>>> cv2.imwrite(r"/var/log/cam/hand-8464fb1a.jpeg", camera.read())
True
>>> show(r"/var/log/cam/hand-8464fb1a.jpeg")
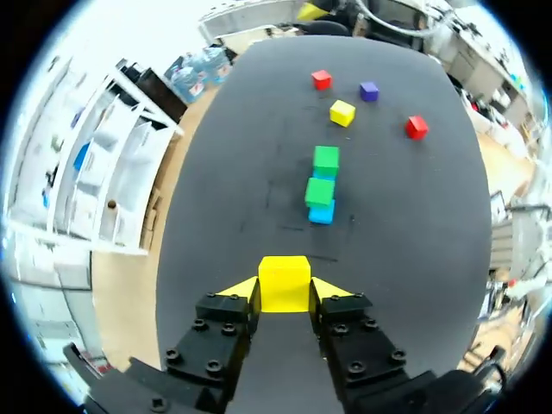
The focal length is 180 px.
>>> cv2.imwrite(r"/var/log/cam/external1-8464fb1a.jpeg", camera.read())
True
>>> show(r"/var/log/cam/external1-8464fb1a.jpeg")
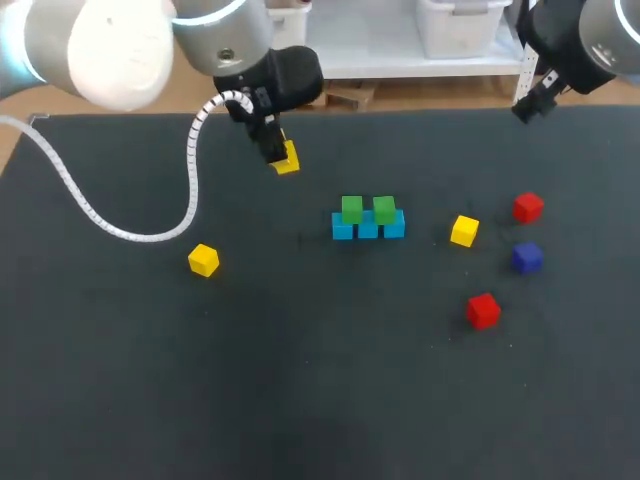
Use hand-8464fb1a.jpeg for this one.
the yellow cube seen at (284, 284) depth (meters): 0.10
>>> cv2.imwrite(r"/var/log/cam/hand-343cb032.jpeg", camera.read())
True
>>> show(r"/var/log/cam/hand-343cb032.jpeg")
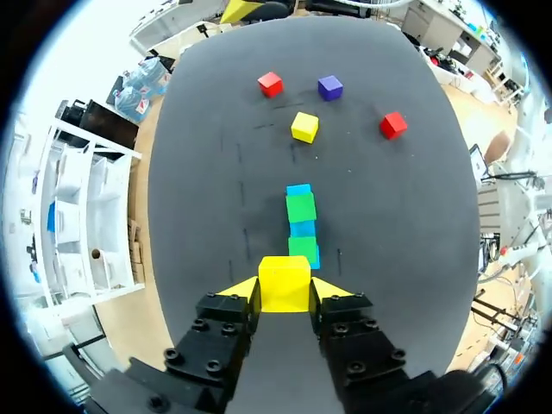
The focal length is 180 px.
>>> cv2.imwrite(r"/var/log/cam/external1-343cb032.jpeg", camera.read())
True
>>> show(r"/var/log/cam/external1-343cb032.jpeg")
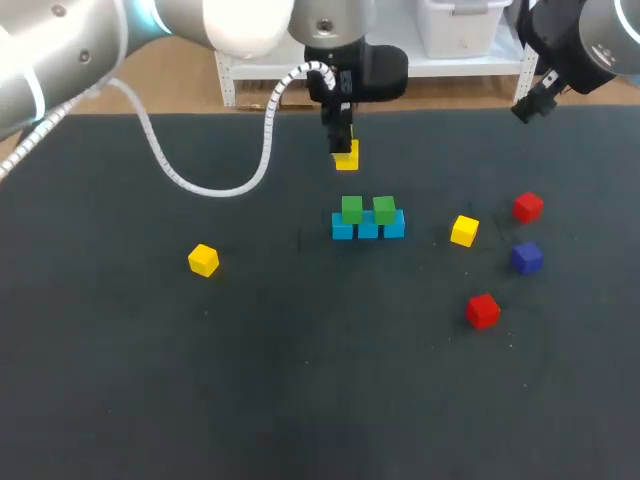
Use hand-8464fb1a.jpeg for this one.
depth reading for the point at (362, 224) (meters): 0.25
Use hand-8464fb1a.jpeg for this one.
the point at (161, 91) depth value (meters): 1.07
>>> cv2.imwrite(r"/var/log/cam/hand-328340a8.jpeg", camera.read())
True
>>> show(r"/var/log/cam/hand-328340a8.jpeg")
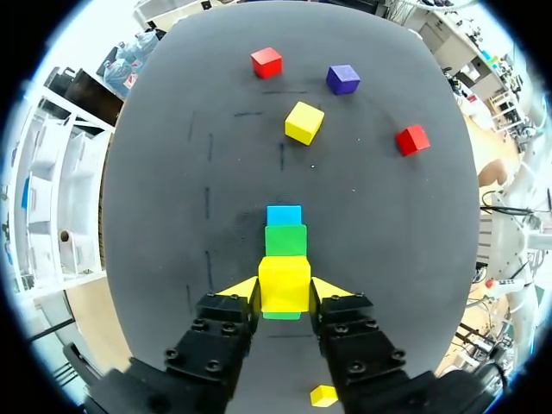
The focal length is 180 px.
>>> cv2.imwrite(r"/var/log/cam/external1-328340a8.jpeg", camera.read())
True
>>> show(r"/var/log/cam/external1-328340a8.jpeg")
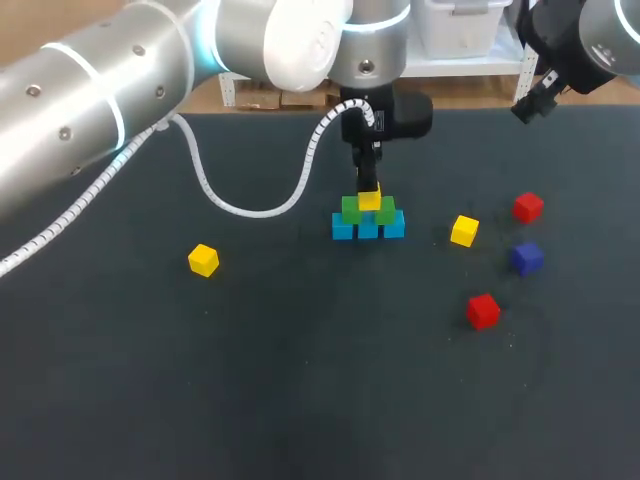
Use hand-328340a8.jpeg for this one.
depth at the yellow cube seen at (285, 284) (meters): 0.10
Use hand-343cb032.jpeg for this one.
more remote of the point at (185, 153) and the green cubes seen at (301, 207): point at (185, 153)
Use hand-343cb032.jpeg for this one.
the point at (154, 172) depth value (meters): 0.30
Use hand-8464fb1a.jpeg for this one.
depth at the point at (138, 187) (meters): 1.14
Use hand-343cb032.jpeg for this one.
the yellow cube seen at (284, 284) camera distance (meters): 0.10
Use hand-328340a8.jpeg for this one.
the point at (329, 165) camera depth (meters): 0.19
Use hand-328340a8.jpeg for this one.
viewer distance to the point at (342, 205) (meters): 0.19
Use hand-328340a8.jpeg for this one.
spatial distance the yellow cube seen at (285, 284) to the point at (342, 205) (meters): 0.12
